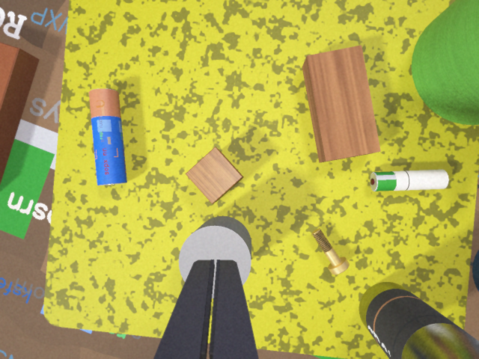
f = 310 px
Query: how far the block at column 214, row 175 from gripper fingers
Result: 10 cm
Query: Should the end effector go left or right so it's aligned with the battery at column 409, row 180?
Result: right
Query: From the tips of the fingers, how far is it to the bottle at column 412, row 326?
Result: 13 cm
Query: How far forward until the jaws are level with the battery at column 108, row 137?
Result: 12 cm
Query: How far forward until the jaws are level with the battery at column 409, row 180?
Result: 10 cm
